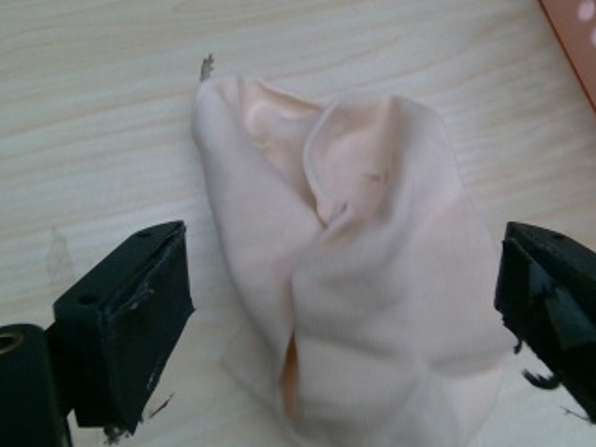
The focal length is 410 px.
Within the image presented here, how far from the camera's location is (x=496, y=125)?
0.197 meters

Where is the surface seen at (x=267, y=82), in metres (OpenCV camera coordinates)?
(-0.015, -0.069, 0.199)

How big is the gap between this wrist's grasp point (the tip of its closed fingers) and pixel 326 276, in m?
0.044

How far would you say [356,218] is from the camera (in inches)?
6.86

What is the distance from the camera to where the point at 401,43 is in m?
0.208

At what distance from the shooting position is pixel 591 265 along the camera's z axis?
0.235ft

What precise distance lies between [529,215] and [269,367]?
13.7 centimetres

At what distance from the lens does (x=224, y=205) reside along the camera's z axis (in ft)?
0.565

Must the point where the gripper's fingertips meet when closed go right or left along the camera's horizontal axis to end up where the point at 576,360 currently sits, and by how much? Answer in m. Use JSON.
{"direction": "right", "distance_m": 0.037}

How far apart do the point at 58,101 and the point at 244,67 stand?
90 millimetres

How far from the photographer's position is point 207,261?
0.176 meters

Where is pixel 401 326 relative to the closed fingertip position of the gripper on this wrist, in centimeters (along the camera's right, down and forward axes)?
(2.7, 3.2, 4.0)

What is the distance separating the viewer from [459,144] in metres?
0.194

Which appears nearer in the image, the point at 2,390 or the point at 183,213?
the point at 2,390

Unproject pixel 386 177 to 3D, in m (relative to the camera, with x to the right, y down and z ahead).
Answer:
(0.040, -0.021, 0.182)

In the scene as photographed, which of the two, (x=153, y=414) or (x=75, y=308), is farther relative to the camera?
(x=153, y=414)

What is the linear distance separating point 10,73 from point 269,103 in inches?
4.96

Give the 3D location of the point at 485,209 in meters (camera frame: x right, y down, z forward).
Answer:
(0.087, -0.006, 0.185)

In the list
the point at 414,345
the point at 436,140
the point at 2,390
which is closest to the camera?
the point at 2,390

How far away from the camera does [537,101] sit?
20.1cm

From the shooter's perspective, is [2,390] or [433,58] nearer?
[2,390]

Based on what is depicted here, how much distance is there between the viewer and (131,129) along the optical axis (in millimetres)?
191

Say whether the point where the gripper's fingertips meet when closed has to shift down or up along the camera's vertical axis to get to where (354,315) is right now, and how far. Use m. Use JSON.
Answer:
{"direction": "down", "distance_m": 0.027}

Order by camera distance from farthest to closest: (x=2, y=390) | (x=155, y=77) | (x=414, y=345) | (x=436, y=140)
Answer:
1. (x=155, y=77)
2. (x=436, y=140)
3. (x=414, y=345)
4. (x=2, y=390)

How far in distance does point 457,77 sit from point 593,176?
82 millimetres

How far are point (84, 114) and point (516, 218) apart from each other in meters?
0.208

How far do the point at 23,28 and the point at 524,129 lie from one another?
255mm
